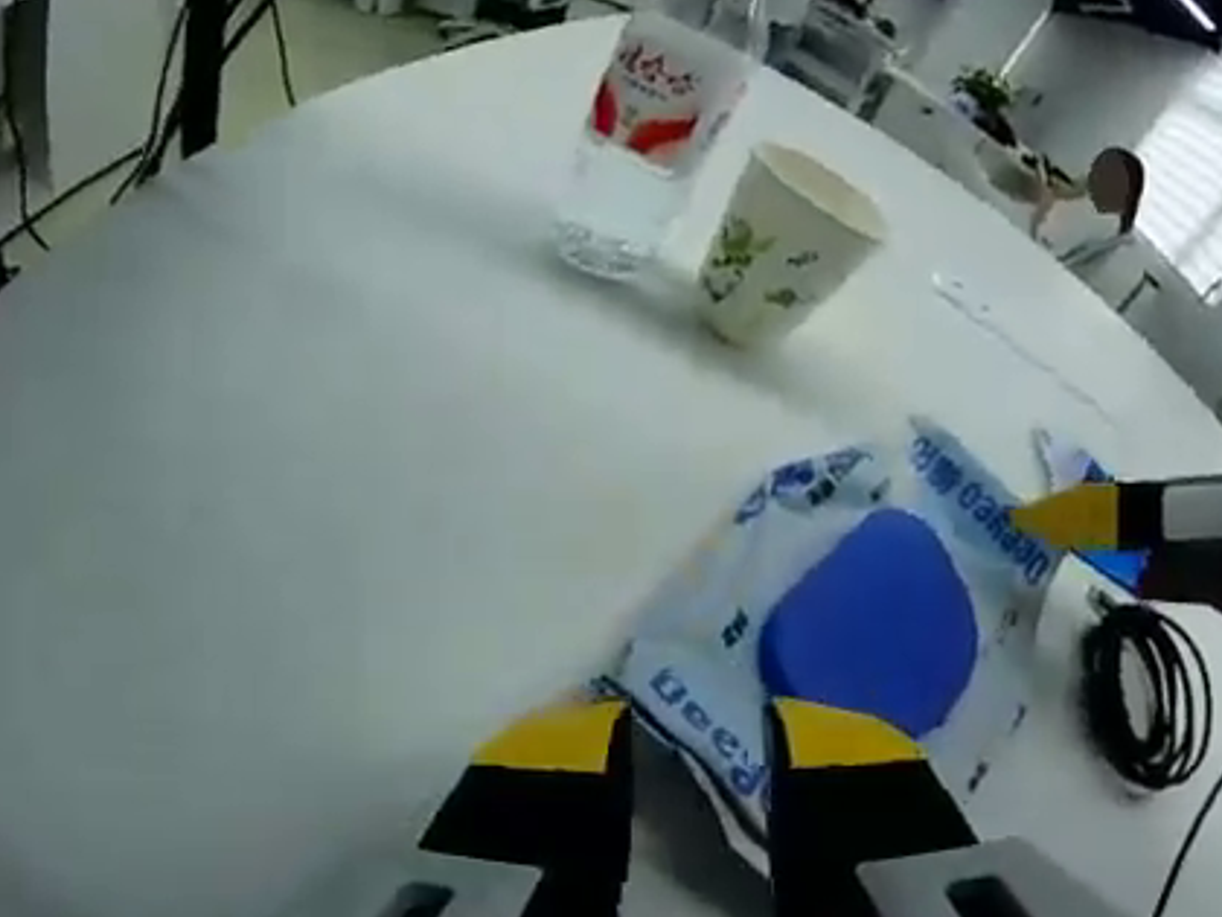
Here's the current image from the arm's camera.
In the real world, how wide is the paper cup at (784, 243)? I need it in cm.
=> approx. 5.9 centimeters
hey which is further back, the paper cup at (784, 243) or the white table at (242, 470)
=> the paper cup
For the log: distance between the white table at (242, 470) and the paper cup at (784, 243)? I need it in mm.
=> approx. 217 millimeters
